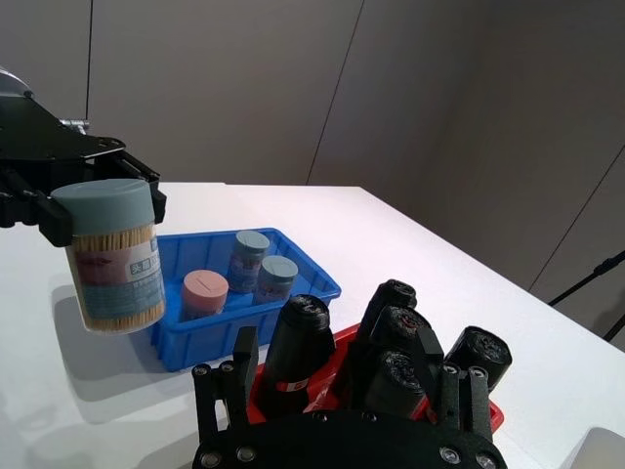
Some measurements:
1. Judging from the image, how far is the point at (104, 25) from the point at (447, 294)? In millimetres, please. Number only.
1286
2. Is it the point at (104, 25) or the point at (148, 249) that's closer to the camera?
point at (148, 249)
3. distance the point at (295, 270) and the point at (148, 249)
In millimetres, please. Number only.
289
